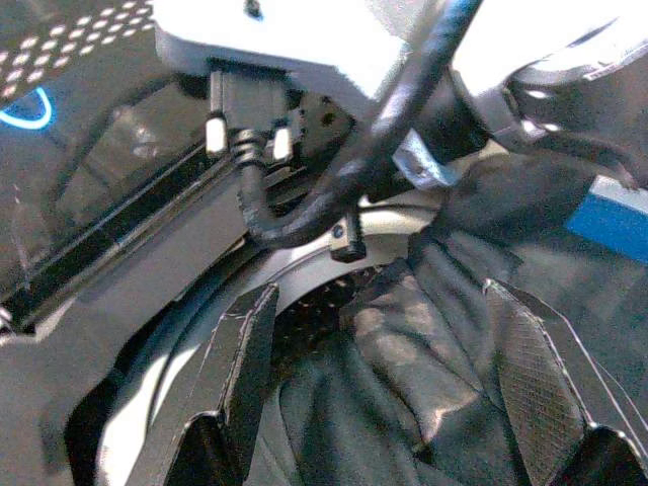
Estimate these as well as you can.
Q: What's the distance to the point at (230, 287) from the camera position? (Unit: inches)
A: 18.3
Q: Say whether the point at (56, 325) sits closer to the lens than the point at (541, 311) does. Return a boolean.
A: False
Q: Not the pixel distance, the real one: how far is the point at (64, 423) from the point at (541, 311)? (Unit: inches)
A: 15.0
